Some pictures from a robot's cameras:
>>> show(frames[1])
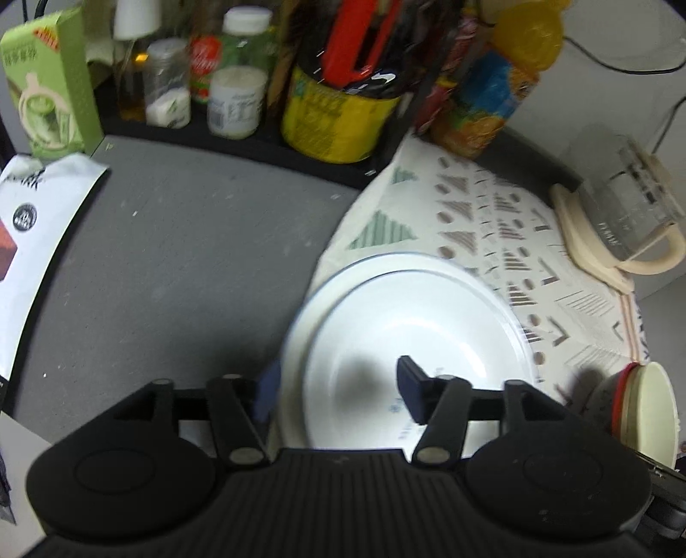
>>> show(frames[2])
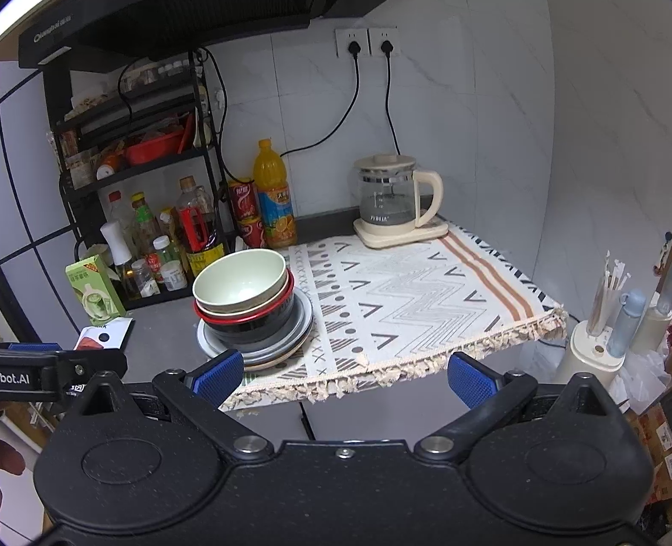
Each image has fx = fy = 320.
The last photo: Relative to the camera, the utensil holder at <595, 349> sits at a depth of 0.633 m.
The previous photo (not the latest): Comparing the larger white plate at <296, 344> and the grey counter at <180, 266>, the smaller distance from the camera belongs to the larger white plate.
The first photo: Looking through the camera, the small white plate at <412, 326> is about 0.205 m away.
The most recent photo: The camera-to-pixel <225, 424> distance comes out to 0.062 m.
